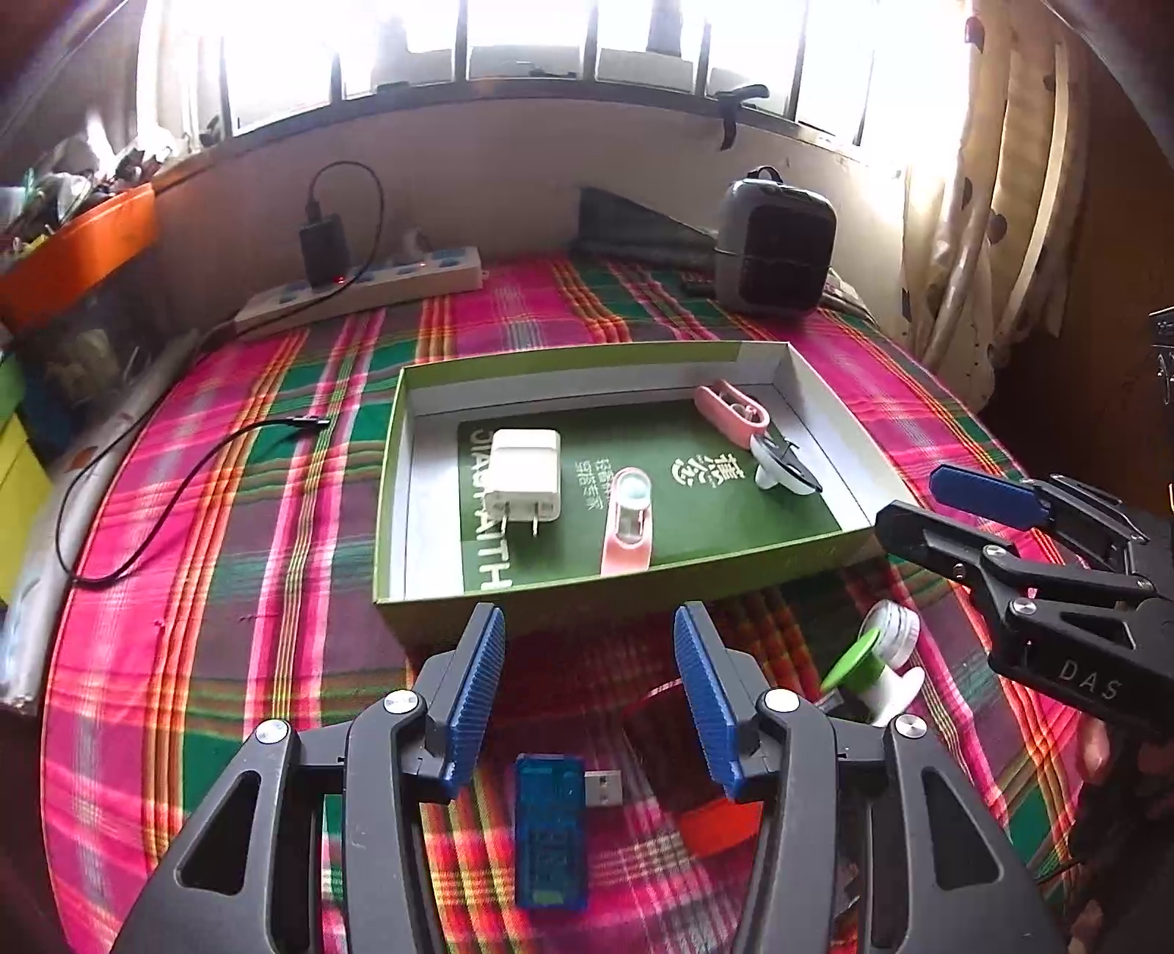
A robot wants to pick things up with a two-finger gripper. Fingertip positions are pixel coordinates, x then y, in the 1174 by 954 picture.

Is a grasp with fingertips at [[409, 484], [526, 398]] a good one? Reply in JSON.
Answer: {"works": false, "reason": "misses"}

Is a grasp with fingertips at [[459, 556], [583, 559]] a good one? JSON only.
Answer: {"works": false, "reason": "misses"}

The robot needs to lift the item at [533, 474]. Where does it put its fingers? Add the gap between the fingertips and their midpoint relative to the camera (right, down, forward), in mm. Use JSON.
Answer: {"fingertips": [[471, 489], [582, 491]], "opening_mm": 53, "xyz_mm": [-29, -4, 213]}

